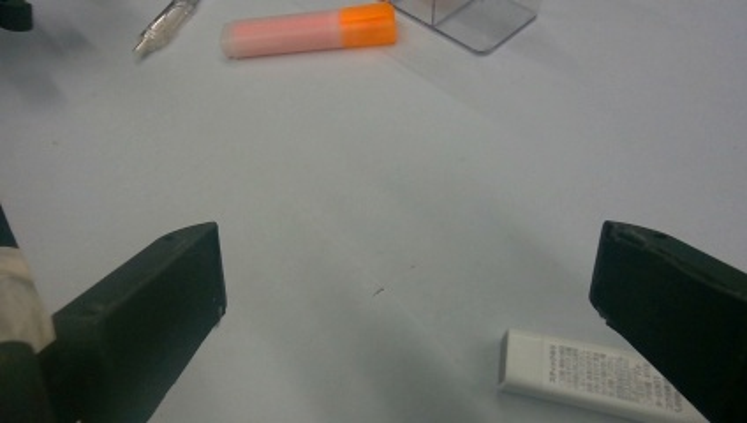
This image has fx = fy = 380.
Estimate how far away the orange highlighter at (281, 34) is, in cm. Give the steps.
Physical size ≈ 11.4 cm
Edges: (220, 41), (394, 22)
Apparent size = √((394 − 220)² + (41 − 22)²) = 175 px
Distance from the camera = focal length × physical size / apparent size = 380 × 11.4 / 175 = 24.8 cm
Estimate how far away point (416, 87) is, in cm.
22.9
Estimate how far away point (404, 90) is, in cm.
22.8
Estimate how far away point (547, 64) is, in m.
0.228
